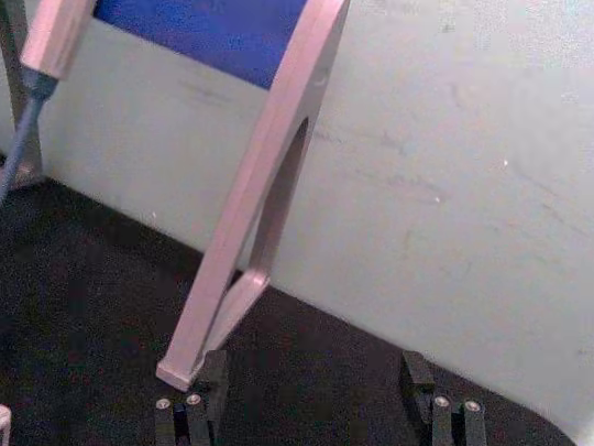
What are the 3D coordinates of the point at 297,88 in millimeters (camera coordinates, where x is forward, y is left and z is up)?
(261, 0, 81)

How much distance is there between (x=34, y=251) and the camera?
37.4cm

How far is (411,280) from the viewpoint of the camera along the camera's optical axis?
1.365 feet

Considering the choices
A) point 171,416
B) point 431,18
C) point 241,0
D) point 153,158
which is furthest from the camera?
point 153,158

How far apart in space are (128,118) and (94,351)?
24.9 centimetres

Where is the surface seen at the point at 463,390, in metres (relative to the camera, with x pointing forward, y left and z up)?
(0.405, -0.157, -0.158)

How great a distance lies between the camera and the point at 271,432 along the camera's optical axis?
0.971 feet

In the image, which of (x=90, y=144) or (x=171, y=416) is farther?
(x=90, y=144)

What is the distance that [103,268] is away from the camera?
0.387 m

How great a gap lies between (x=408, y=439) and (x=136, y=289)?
0.256 m

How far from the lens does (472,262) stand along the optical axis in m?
0.396

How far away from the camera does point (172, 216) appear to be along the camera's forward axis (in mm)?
471

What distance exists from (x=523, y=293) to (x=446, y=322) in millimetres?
74

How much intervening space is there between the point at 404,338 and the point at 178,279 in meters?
0.231

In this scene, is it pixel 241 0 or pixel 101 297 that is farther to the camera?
pixel 101 297

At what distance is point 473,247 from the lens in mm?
392

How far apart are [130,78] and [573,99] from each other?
400 millimetres

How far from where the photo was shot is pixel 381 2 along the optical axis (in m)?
0.352

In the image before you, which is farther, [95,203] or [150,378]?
[95,203]

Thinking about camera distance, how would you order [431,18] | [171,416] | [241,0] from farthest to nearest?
[431,18] → [241,0] → [171,416]

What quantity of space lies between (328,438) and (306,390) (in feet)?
0.138

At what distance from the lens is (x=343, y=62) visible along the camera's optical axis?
374 millimetres

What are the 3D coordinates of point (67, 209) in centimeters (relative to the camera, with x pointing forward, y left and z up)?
(44.8, 23.9, 1.4)
